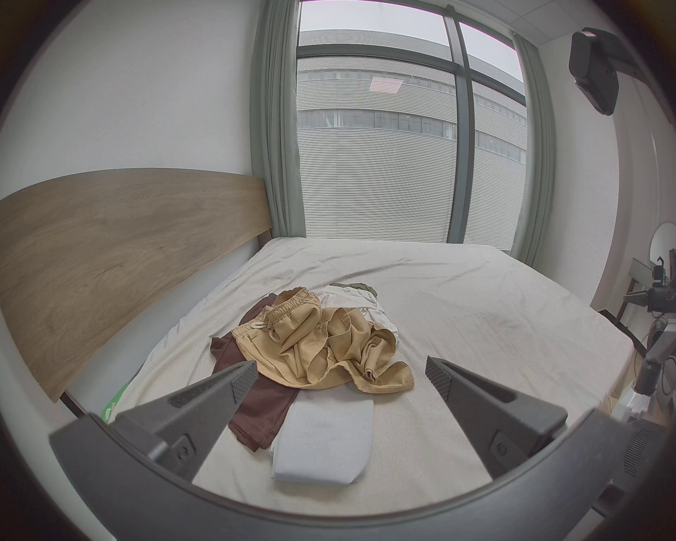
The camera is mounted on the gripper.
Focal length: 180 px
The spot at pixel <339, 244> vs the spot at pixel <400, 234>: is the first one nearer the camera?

Yes.

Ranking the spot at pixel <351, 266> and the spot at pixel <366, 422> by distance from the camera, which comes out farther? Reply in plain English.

As for the spot at pixel <351, 266> and the spot at pixel <366, 422>, the farther away is the spot at pixel <351, 266>.

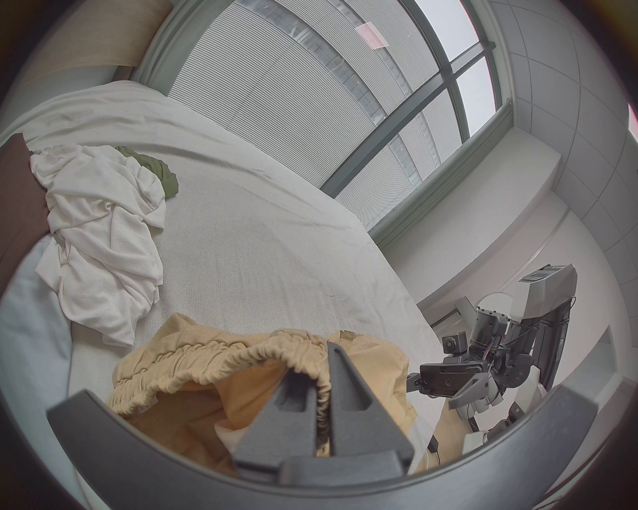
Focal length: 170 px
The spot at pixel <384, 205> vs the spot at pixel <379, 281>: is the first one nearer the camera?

No.

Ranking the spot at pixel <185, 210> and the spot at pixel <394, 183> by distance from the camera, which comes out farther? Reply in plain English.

As for the spot at pixel <185, 210> and the spot at pixel <394, 183>, the farther away is the spot at pixel <394, 183>.

